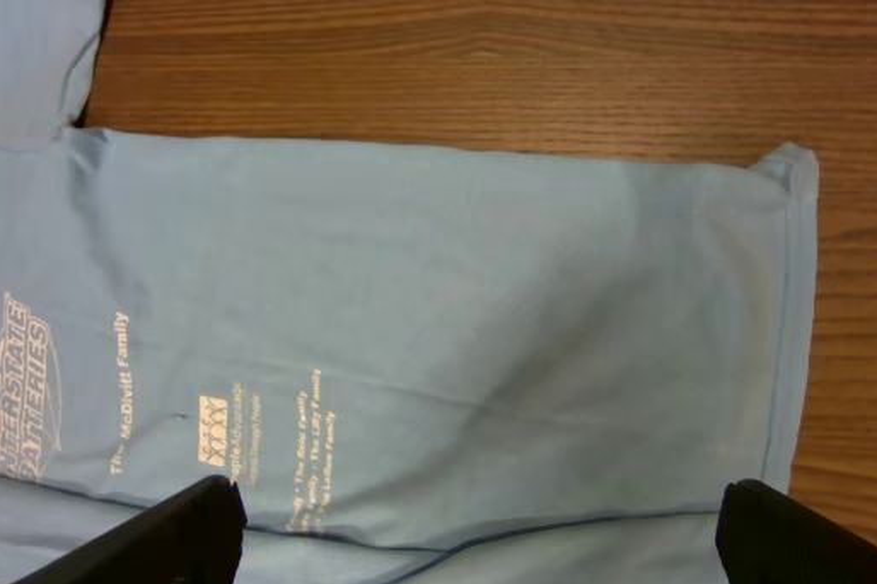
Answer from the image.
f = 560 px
Along the approach direction, how far is the sleeve located at (x=16, y=45) past the fingertips?
Answer: About 0.291 metres.
For the tool to point directly at the sleeve located at (x=16, y=45), does it move up or down in the camera picture?
Answer: Up.
How far is the sleeve located at (x=16, y=45) displaced sideways from the gripper fingers?
Answer: Left: 0.280 metres.
